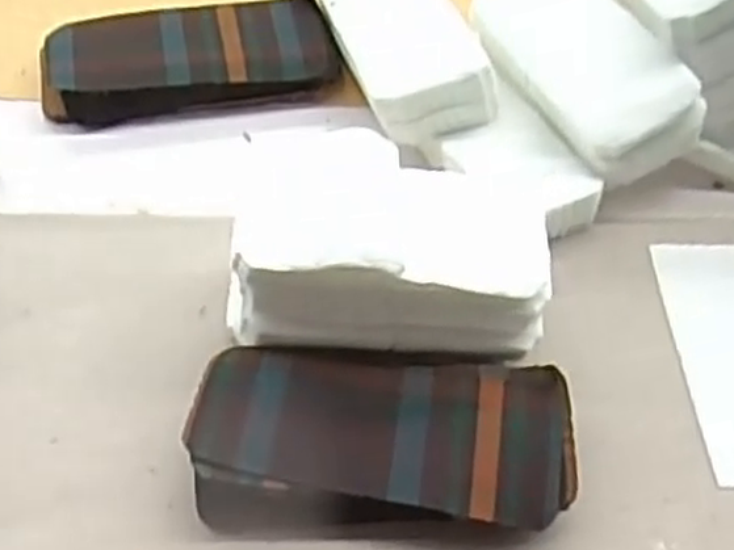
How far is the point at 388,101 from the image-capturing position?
0.548 metres

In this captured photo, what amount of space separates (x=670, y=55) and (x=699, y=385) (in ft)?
0.609

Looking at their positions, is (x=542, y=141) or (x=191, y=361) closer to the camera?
(x=191, y=361)

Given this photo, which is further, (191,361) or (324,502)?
(191,361)

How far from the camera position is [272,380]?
0.458 m

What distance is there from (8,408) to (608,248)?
329 mm

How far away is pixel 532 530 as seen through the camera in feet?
1.410

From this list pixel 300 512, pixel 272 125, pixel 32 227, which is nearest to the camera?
pixel 300 512

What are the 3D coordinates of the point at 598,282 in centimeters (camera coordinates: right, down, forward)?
(12.6, 0.4, 53.8)

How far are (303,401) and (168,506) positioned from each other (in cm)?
7.7

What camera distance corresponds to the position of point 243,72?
1.933 ft

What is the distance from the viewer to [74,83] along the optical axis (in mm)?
569

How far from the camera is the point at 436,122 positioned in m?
0.559

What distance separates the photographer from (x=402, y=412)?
0.454 meters

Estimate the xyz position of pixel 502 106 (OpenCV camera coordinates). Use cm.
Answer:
(8.1, -10.1, 59.3)

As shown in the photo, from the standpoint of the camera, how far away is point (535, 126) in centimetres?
58.4

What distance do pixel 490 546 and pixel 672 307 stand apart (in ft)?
0.592

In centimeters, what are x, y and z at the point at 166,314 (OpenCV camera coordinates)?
(-10.4, 2.0, 50.7)

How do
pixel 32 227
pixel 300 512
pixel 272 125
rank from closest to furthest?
pixel 300 512 < pixel 32 227 < pixel 272 125

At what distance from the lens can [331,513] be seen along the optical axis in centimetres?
42.6

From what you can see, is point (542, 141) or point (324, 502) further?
point (542, 141)

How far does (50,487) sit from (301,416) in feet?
0.387

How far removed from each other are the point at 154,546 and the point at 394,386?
5.16 inches
